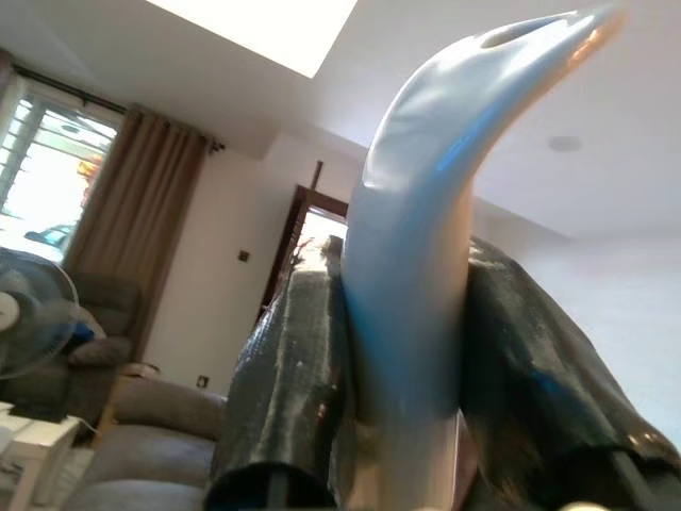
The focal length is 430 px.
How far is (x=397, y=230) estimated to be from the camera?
6.4 cm

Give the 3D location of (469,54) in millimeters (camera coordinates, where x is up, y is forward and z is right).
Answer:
(31, 69, 21)

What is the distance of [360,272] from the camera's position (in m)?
0.069

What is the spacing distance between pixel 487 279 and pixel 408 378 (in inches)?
0.83

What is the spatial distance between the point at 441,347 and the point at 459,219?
0.070 feet

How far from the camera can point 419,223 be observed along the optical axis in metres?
0.063

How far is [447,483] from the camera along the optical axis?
87 mm

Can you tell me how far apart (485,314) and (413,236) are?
16mm

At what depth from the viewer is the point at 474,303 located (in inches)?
2.64

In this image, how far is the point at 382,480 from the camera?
0.268 ft

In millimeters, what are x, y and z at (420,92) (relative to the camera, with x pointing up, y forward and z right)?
(26, 71, 13)

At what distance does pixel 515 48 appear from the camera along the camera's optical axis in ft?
0.211

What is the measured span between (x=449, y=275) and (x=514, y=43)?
3.7 centimetres

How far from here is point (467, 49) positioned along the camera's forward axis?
71 millimetres

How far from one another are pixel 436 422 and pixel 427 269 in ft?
0.101

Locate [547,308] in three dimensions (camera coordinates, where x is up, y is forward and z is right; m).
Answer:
(-0.009, 0.065, 0.031)

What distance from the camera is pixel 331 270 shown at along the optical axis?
0.241 feet
